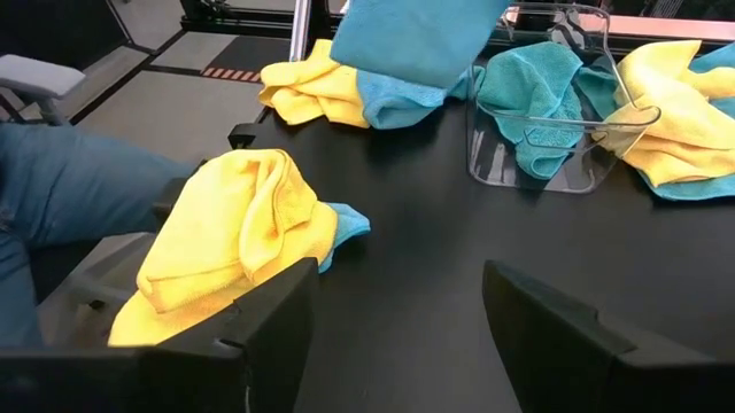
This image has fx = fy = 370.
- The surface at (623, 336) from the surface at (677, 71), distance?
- 59 centimeters
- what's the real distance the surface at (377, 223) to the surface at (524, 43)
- 41 centimeters
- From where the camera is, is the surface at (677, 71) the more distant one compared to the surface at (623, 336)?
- yep
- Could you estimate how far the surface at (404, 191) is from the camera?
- 43 centimeters
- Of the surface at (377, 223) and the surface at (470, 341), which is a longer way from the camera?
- the surface at (377, 223)
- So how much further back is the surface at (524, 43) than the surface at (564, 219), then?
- 18 centimeters
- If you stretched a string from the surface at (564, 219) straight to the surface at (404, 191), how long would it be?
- 18 centimeters
